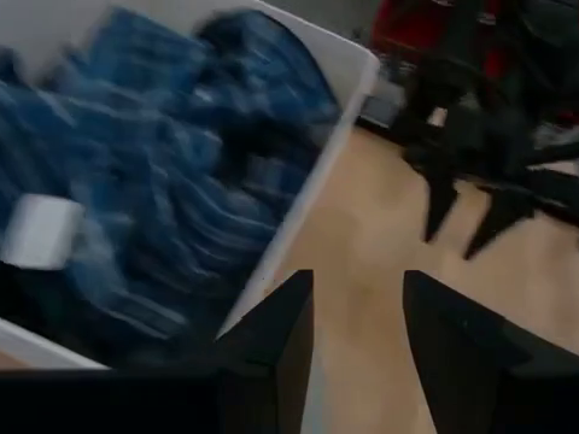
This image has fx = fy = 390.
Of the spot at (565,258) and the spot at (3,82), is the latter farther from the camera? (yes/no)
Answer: No
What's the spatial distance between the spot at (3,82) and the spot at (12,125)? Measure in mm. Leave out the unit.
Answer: 55
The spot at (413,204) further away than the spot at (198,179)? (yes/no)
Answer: Yes
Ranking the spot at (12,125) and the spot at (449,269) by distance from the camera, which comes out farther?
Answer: spot at (449,269)
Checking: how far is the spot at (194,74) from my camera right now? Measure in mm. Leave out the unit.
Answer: 346
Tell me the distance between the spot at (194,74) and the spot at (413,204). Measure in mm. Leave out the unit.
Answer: 377
